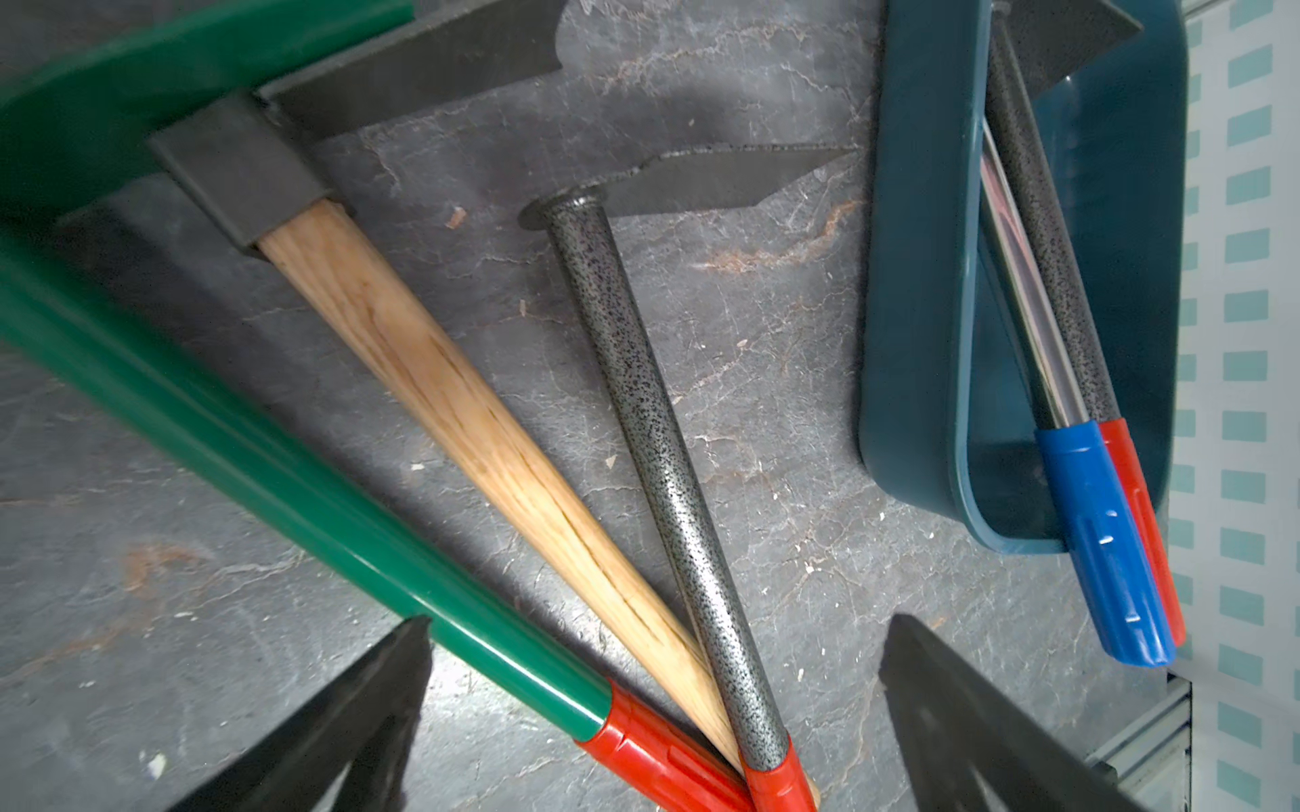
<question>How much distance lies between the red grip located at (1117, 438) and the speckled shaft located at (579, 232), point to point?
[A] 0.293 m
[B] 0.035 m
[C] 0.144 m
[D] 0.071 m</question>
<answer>A</answer>
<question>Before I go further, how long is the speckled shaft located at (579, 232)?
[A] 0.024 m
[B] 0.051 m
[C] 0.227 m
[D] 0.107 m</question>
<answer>C</answer>
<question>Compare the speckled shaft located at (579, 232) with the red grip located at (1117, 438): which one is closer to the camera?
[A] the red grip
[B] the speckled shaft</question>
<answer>B</answer>
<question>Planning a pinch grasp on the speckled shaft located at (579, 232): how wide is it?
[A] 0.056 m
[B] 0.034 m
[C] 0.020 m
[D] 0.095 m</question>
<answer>C</answer>
